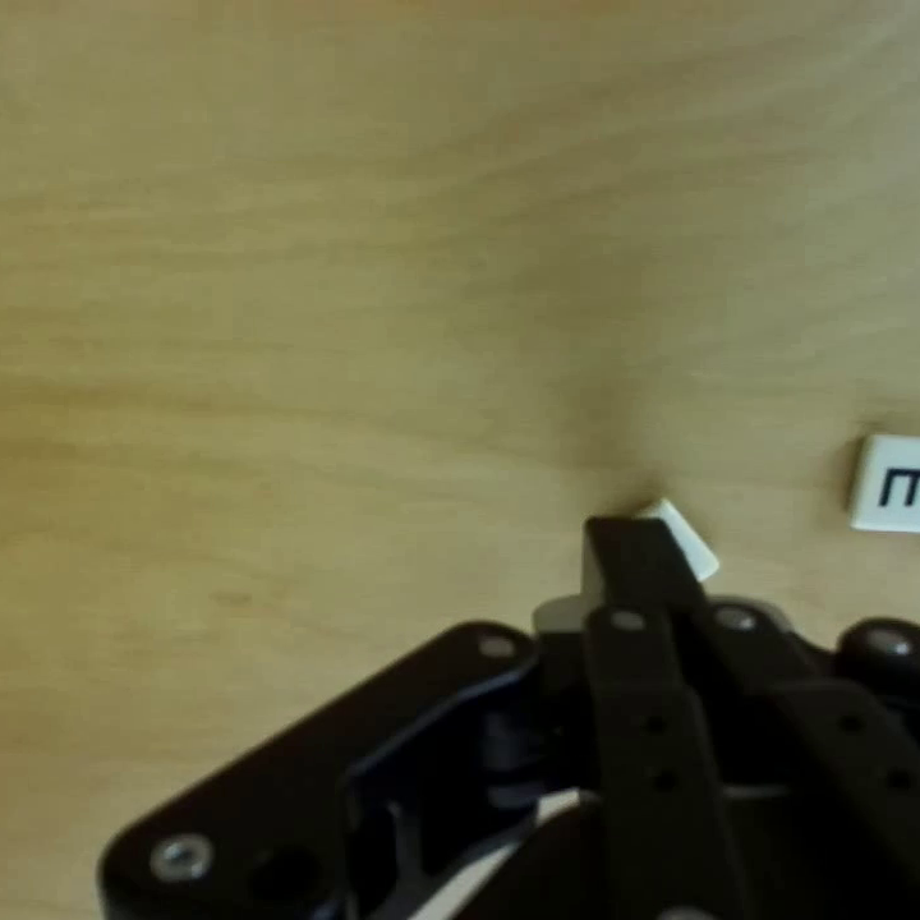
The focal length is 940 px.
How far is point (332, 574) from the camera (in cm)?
19.0
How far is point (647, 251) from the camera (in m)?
0.164
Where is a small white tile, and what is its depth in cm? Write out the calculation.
Position in the image: (909, 474)
Edge pixels: (906, 531), (913, 437)
Apparent span = sqrt((913 - 906)^2 + (531 - 437)^2) = 94 px
True span ≈ 1.9 cm
Distance = focal length * true span / apparent span = 940 * 1.9 / 94 = 19.0 cm
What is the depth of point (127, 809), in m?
0.215
